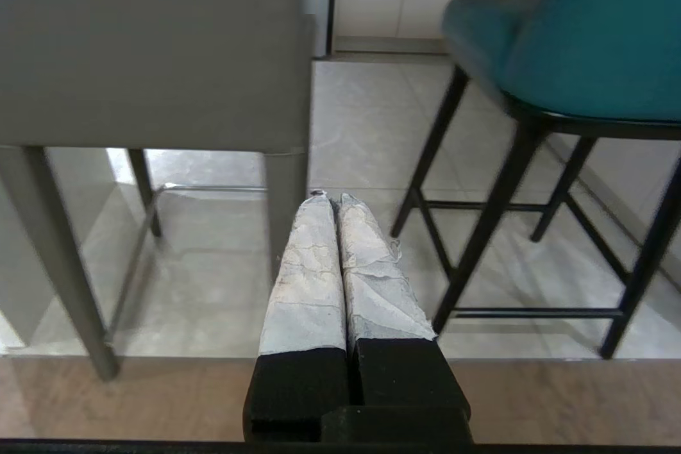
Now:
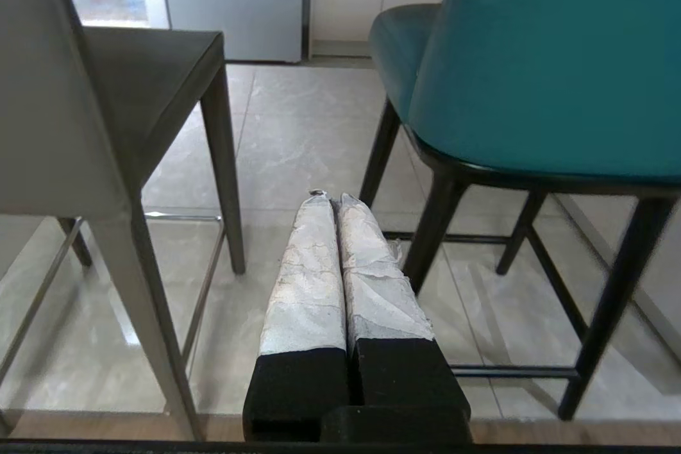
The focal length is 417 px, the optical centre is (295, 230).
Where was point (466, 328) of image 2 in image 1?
[509, 286]
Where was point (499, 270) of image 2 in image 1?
[533, 237]
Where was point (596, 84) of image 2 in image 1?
[672, 40]
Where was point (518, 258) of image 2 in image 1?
[551, 226]
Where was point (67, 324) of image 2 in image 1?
[149, 285]
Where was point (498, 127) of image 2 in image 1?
[586, 80]
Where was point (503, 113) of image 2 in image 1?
[592, 67]
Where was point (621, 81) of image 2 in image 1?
out of view
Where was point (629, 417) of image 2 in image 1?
[661, 356]
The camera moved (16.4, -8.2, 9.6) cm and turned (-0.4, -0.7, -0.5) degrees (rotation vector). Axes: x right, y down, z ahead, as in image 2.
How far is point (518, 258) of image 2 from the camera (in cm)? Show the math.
Match in image 1: (551, 226)
Lens distortion: small
With the camera's turn undone = (551, 226) rotated by (0.4, 0.7, 0.5) degrees = (558, 225)
Disparity in x = 558 − 518 = 40 px
Pixels from centre = 558 − 295 = 263 px
Depth = (focal length × move right − pixels from centre × move ahead) ÷ disparity = (417 × 16.4 − 263 × 9.6) ÷ 40 = (6838.8 − 2524.8) ÷ 40 = 4314 ÷ 40 = 107.8 cm
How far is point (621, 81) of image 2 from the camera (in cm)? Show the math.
Match in image 1: out of view, so can't triangulate
Estimated depth ≈ 33.5 cm
